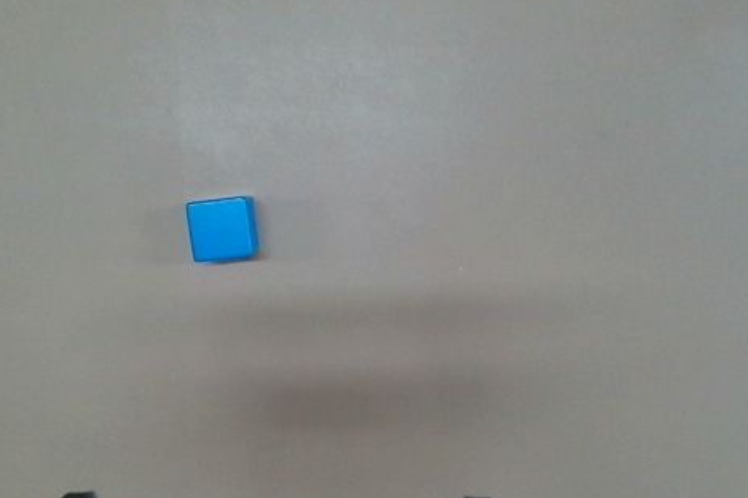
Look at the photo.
viewer distance to the blue block at pixel (220, 225) = 20.1 in
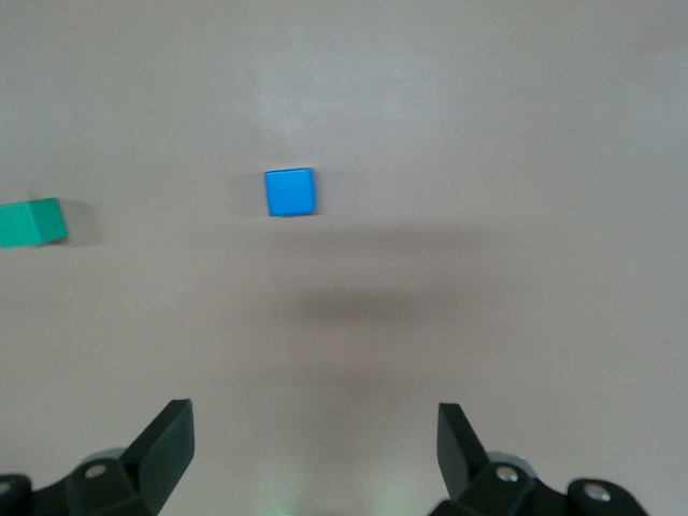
viewer distance to the blue block at pixel (290, 188) = 18.2 in
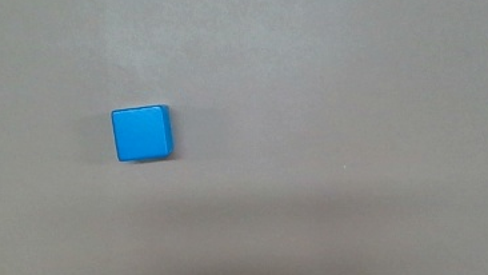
viewer distance to the blue block at pixel (142, 128) = 19.8 in
